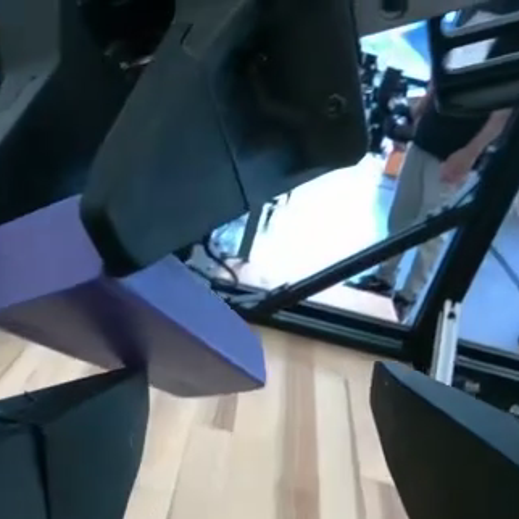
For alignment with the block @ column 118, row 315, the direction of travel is left.
